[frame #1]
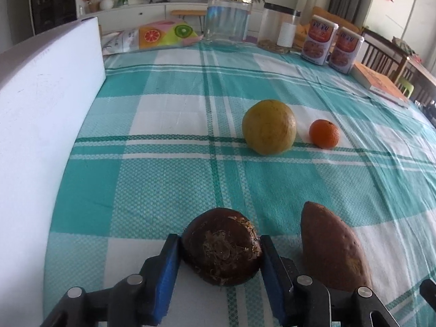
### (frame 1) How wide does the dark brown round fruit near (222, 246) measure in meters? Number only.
0.044

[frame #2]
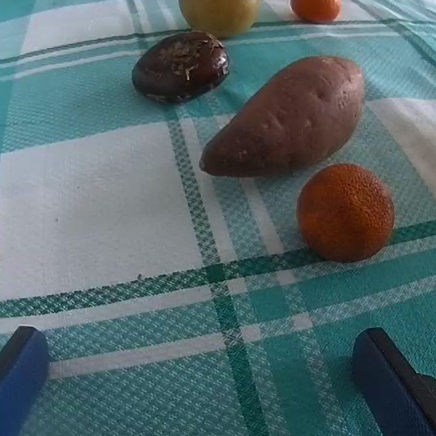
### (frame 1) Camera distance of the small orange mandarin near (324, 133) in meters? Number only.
0.193

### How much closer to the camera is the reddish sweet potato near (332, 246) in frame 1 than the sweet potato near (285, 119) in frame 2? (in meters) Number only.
0.027

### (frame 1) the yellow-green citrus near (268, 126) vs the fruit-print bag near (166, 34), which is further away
fruit-print bag

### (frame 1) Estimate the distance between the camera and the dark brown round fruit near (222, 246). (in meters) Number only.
0.102

